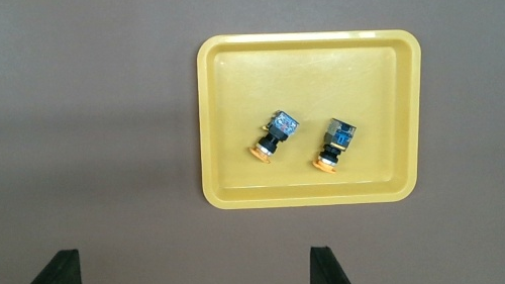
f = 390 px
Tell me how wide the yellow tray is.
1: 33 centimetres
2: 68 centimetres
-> 1
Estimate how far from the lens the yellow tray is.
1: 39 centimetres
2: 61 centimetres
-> 2
